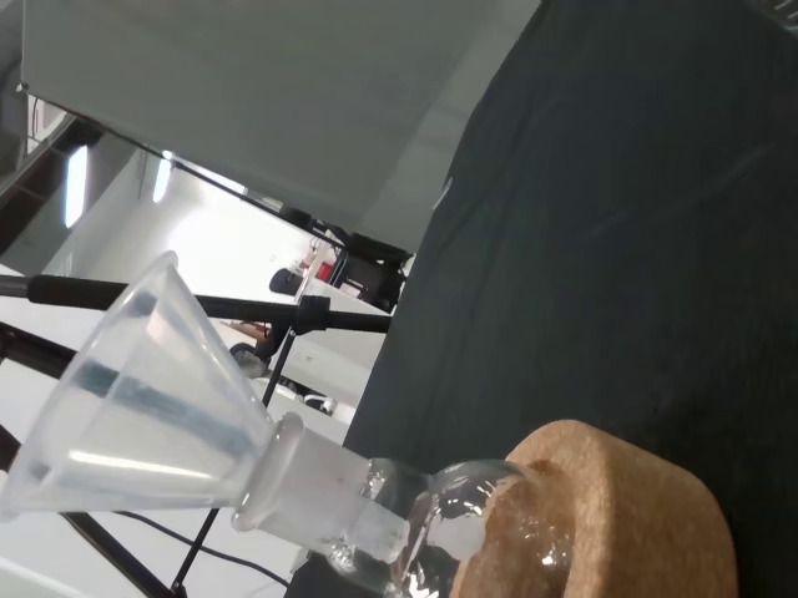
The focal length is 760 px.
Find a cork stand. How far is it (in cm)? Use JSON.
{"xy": [597, 522], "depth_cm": 14.8}
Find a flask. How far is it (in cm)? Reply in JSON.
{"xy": [437, 517], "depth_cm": 16.8}
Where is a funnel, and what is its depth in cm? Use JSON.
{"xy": [144, 405], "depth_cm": 14.3}
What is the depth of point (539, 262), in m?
0.372
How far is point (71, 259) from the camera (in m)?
5.125
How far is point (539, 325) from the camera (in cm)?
32.8
